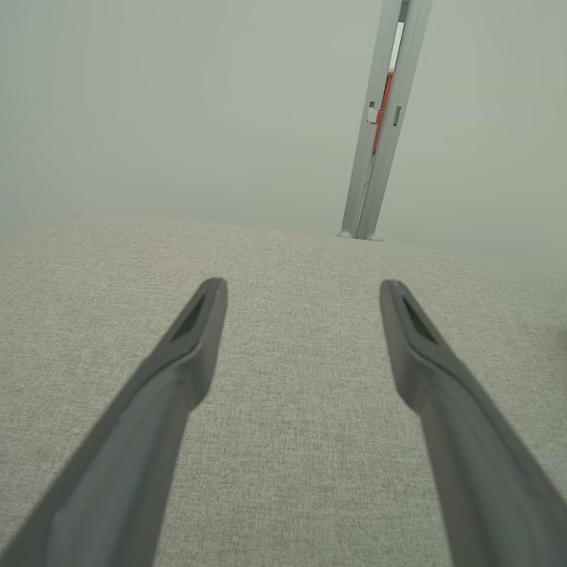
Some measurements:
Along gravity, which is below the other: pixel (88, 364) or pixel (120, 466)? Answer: Pixel (88, 364).
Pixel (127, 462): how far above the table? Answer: Roughly 141mm.
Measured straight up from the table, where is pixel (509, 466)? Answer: Roughly 148mm.
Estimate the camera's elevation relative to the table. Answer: Roughly 201mm.
